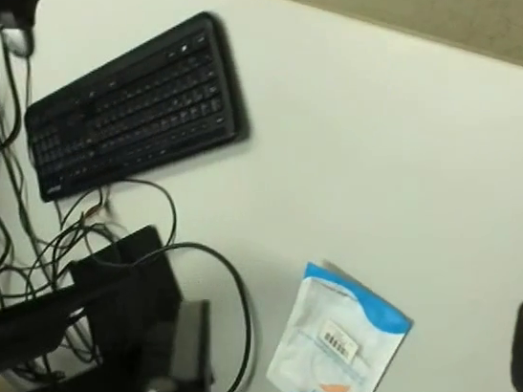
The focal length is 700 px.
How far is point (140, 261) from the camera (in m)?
1.001
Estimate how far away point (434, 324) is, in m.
0.715
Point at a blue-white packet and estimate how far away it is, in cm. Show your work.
Location: (338, 353)
Endpoints: (286, 325), (382, 378)
Apparent size = √((382 - 286)² + (378 - 325)²) = 110 px
Actual size ≈ 13.5 cm
Distance from the camera = focal length · actual size / apparent size = 700 · 13.5 / 110 = 85.9 cm
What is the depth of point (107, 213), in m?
1.065
